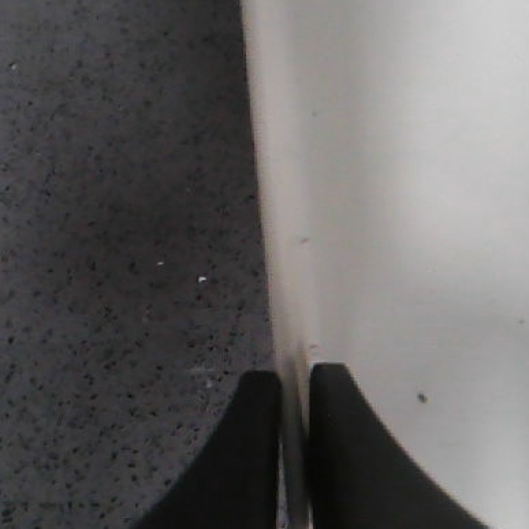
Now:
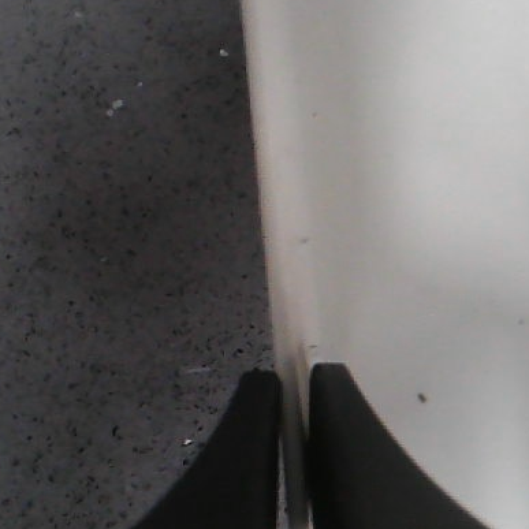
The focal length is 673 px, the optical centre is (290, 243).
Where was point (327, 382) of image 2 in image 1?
on the gripper
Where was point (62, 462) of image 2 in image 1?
[81, 293]
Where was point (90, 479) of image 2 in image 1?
[109, 309]
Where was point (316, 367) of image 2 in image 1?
on the gripper
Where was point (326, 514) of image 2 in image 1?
on the gripper
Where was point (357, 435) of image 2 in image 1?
on the gripper
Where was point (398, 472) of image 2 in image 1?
on the gripper
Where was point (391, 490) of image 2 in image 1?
on the gripper
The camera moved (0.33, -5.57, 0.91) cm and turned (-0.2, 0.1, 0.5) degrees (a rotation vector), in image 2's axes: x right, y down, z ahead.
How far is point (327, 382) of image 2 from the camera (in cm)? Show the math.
In image 1: it moves with the camera, so can't triangulate
Estimated depth ≈ 10.8 cm
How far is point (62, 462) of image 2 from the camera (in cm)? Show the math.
In image 1: (81, 293)
Lens distortion: small
Without the rotation = (81, 293) rotated by (0.2, -0.1, -0.5) degrees = (80, 292)
Disparity in y = 292 - 462 = -170 px
Pixels from centre = 292 - 243 = 49 px
Depth = (focal length · move down - pixels from centre · move ahead) / disparity = (673 · (-5.57) - 49 · 0.91) / (-170) = (-3748.61 - 44.59) / (-170) = -3793.2 / (-170) = 22.3 cm
